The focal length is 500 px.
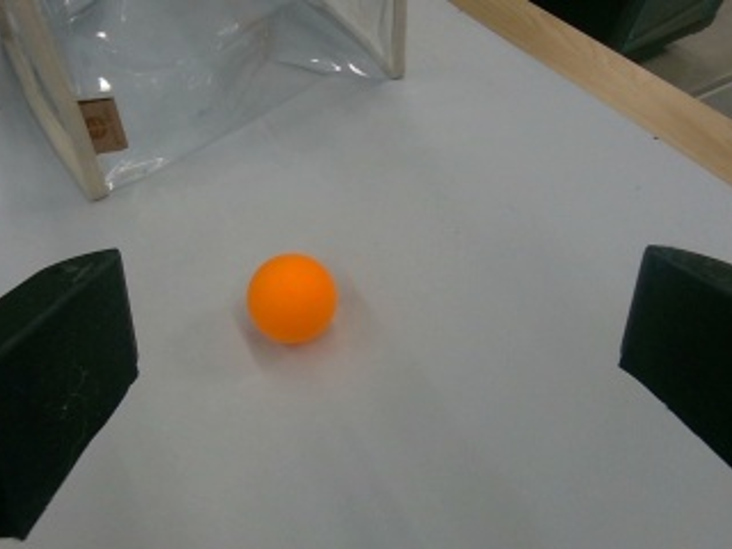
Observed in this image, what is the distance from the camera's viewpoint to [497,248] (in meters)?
0.274

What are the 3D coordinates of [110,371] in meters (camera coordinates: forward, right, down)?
(0.077, -0.041, 0.015)

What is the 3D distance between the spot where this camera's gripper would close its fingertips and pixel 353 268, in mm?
149

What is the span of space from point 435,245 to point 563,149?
12.3cm

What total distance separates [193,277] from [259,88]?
16.9cm

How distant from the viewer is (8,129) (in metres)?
0.312

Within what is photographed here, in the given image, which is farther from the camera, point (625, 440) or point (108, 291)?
point (625, 440)

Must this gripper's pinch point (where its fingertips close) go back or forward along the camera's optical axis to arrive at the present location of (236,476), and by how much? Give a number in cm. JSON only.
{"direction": "forward", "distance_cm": 8.3}

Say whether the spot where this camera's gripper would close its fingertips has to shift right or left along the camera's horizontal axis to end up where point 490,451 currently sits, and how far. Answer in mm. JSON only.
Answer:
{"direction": "right", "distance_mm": 48}

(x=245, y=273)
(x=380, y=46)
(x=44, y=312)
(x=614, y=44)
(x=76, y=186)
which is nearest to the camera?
(x=44, y=312)

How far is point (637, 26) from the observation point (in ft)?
4.958

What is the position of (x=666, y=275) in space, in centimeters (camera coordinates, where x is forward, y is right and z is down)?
(8.1, 4.8, 0.0)

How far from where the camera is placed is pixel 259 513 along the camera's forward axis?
0.619ft

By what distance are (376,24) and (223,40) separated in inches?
4.83

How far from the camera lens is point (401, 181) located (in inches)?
11.85

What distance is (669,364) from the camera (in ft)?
0.268

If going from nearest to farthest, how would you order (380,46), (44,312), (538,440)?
(44,312)
(538,440)
(380,46)

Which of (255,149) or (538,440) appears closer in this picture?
(538,440)

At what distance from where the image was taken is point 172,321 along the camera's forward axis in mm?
235

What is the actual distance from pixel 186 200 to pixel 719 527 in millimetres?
291

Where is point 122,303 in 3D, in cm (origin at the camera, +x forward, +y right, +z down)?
(8.1, -4.1, 0.5)

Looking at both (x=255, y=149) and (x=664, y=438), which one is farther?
(x=255, y=149)

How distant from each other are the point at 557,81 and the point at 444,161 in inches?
5.11

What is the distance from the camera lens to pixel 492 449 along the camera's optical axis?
20.9 cm

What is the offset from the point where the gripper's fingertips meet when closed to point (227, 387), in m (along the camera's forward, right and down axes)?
(0.105, -0.065, 0.044)

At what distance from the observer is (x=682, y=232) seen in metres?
0.288
